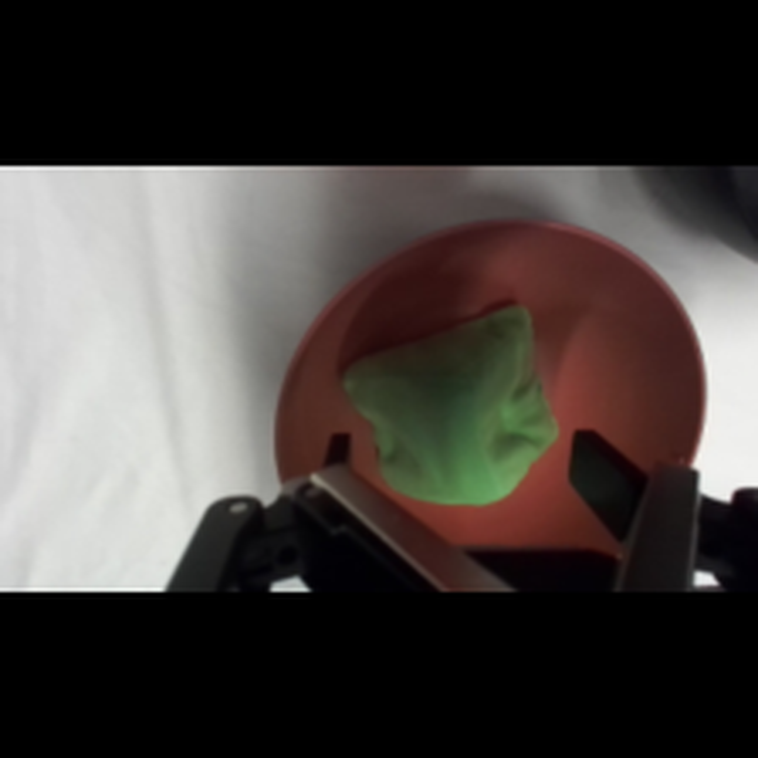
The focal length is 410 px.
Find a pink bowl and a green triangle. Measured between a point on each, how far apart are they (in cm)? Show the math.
Pink bowl: pixel (634, 323), depth ≈ 17.0 cm
Green triangle: pixel (455, 424), depth ≈ 18.0 cm
Gap across the image ≈ 8.5 cm
Depth gap = 18.0 - 17.0 = 1.0 cm
Total distance = √(gap across the image² + depth gap²) = √(8.5² + 1.0²) = 8.6 cm
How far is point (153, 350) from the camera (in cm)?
20.3
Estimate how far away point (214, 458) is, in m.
0.226
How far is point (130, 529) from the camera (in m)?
0.237
